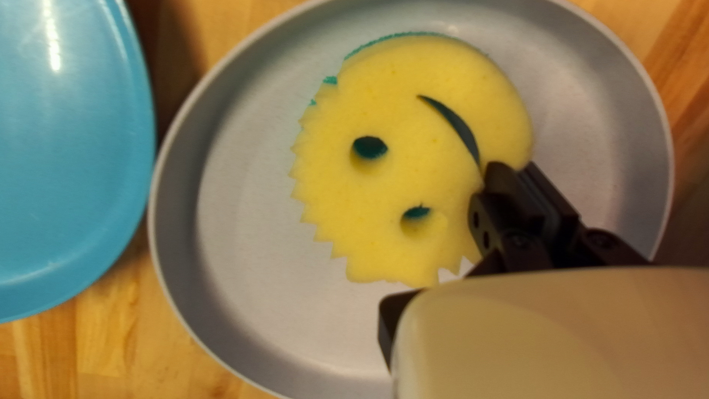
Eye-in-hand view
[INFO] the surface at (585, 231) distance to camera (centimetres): 11
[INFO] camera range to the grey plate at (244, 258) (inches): 9
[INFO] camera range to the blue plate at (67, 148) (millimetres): 183
